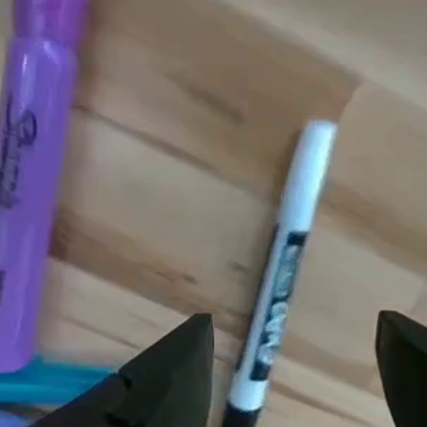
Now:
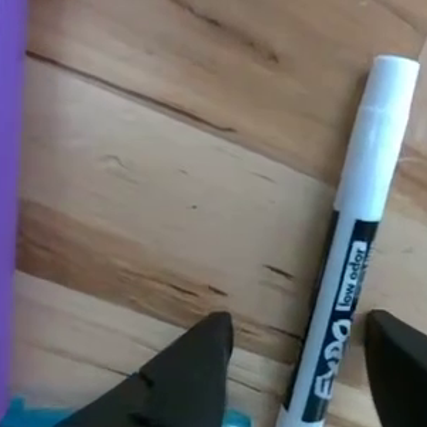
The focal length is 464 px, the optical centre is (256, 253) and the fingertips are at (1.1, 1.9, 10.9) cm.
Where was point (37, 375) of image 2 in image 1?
[55, 338]
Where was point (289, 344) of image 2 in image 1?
[240, 321]
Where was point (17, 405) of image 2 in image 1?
[38, 360]
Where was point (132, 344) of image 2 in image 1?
[127, 312]
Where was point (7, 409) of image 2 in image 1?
[31, 361]
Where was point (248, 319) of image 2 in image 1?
[211, 302]
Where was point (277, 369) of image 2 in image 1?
[233, 341]
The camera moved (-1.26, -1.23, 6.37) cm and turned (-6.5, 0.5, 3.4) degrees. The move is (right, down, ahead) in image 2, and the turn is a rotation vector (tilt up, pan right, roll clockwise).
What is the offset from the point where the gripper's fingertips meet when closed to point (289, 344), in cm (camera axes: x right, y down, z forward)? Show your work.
Match in image 1: (240, 321)
Lens distortion: small
With the camera's turn undone = (240, 321) rotated by (6.5, -0.5, -3.4) degrees = (239, 269)
Shift in y = 269 − 344 = -75 px
Pixels from centre = 269 − 253 = 16 px
Depth = (focal length × move down − pixels from centre × move ahead) / shift = (464 × (-1.23) − 16 × 6.37) / (-75) = (-570.72 − 101.92) / (-75) = -672.64 / (-75) = 9.0 cm
Right of the camera = (x − centre x) × depth / focal length = (289 − 256) × 9.0 / 464 = 0.6 cm
Down from the camera = (y − centre y) × depth / focal length = (344 − 253) × 9.0 / 464 = 1.8 cm
Offset = (right, down, depth) − fingertips = (0.6, 1.8, 9.0) − (1.1, 1.9, 10.9) = (-0.5, -0.1, -1.9) cm
Between the fingers? yes
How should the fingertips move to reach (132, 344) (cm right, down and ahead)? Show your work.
Match in image 1: (127, 312)
Lens distortion: small
With the camera's turn undone = (127, 312) rotated by (6.5, -0.5, -3.4) degrees = (126, 267)
Shift in y = 267 − 344 = -77 px
Pixels from centre = 267 − 253 = 14 px
Depth = (focal length × move down − pixels from centre × move ahead) / shift = (464 × (-1.23) − 14 × 6.37) / (-77) = (-570.72 − 89.18) / (-77) = -659.9 / (-77) = 8.6 cm
Right of the camera = (x − centre x) × depth / focal length = (132 − 256) × 8.6 / 464 = -2.3 cm
Down from the camera = (y − centre y) × depth / focal length = (344 − 253) × 8.6 / 464 = 1.7 cm
Offset = (right, down, depth) − fingertips = (-2.3, 1.7, 8.6) − (1.1, 1.9, 10.9) = (-3.4, -0.2, -2.3) cm
Between the fingers? maybe
